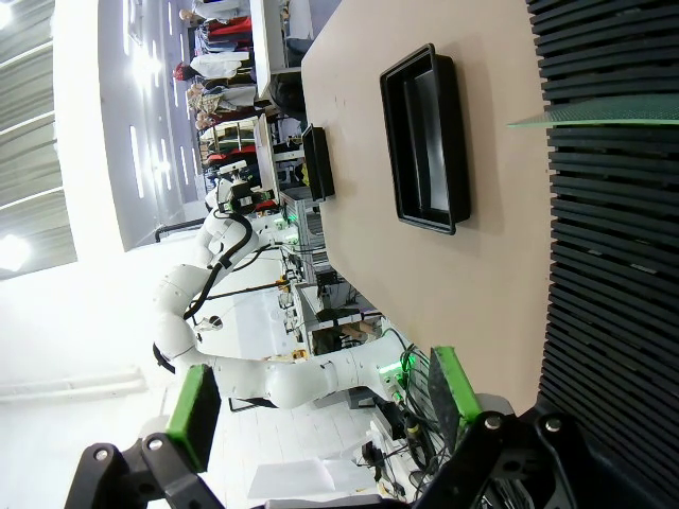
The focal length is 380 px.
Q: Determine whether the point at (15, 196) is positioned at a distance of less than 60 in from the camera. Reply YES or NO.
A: NO
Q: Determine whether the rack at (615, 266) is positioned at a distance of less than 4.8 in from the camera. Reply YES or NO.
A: NO
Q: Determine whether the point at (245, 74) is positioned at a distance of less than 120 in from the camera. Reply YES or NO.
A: NO
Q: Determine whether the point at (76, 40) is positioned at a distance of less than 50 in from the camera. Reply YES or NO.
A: NO
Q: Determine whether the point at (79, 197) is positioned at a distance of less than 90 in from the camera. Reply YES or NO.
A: NO
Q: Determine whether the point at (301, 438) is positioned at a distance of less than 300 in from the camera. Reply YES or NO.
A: YES
